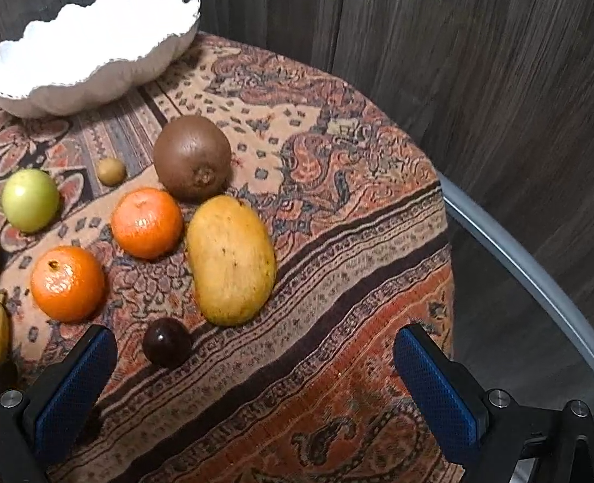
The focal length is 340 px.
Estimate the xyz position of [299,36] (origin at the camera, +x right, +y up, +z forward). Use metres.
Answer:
(0.011, 0.255, 0.366)

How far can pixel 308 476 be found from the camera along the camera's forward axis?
13.3 centimetres

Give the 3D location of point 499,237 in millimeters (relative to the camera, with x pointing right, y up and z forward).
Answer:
(229, 2, 330)

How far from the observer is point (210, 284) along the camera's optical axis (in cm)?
17.4

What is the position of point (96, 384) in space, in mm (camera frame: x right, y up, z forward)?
(-61, -46, 86)

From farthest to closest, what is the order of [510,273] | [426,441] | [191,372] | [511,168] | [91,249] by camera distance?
[510,273], [511,168], [91,249], [191,372], [426,441]

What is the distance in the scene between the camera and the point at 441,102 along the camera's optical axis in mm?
297

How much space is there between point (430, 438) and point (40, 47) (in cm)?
57.6

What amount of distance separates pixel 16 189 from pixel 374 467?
282mm

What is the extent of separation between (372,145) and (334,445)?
236mm

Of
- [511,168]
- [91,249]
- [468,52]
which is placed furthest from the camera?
[511,168]

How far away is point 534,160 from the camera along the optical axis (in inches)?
9.91

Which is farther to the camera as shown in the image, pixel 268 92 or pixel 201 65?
pixel 201 65

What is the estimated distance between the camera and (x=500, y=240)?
33.0cm

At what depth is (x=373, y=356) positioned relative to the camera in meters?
0.178

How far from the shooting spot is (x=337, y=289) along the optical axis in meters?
0.204

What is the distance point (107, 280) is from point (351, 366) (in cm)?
15.9

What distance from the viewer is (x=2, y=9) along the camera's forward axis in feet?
0.877

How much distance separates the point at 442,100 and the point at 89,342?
0.342 meters

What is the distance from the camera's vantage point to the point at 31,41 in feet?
0.962

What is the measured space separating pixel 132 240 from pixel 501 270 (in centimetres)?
37.6

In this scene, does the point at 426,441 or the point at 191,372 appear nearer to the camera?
the point at 426,441

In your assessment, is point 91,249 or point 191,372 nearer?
point 191,372
